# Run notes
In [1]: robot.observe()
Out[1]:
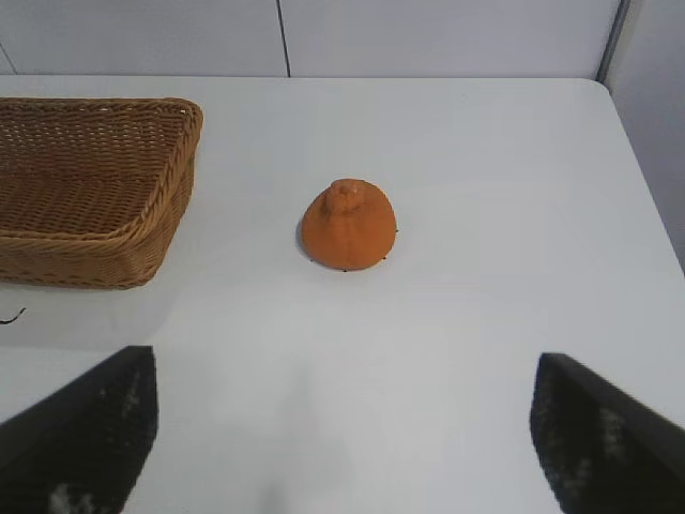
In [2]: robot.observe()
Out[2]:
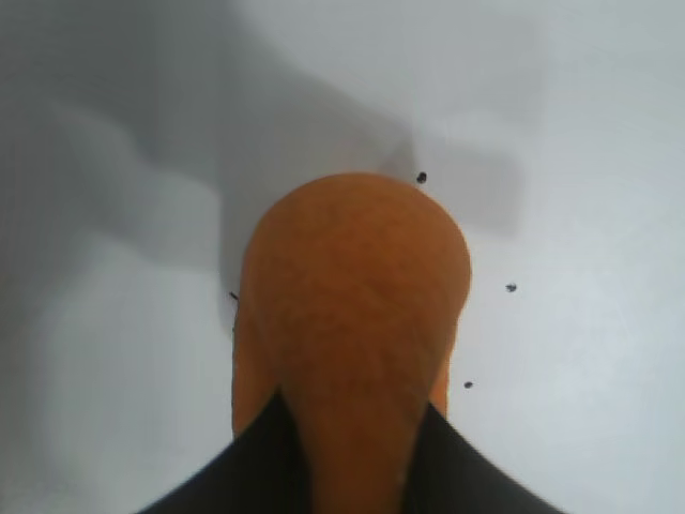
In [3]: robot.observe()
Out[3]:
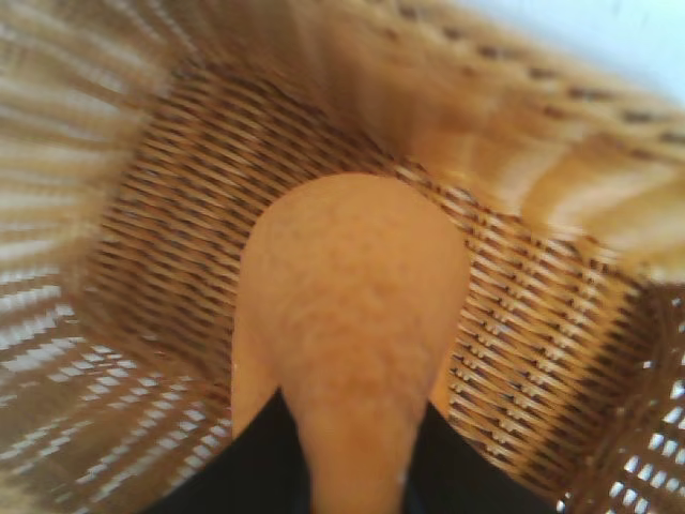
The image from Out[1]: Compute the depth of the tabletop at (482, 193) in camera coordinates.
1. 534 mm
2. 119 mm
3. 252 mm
1
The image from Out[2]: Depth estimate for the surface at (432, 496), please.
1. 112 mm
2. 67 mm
2
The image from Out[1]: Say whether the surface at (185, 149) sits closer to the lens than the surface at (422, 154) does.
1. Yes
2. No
1
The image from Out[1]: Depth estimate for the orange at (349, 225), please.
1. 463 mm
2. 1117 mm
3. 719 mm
1
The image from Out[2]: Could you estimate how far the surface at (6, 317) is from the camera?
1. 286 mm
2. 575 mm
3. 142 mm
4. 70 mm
1
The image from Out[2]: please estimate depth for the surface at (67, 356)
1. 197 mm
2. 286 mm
2
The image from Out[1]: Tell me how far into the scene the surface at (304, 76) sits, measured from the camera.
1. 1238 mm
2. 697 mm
2
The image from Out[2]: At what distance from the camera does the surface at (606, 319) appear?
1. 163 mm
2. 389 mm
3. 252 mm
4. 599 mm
3
